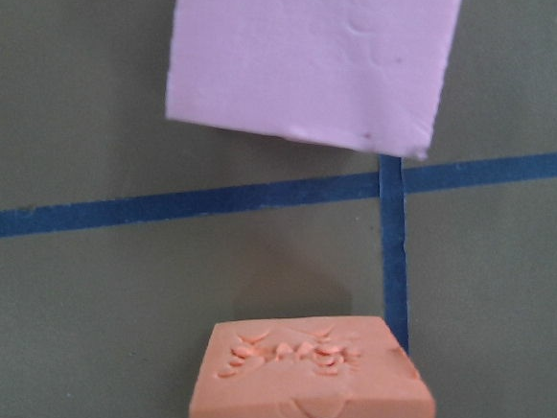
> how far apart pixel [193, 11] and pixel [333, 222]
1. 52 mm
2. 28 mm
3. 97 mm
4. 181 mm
3.
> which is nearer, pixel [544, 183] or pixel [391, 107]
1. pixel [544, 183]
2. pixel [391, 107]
2.
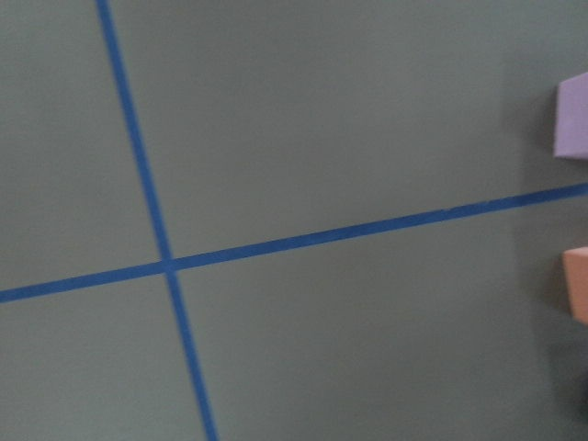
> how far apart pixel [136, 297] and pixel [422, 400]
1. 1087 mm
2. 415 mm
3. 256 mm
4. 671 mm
3.
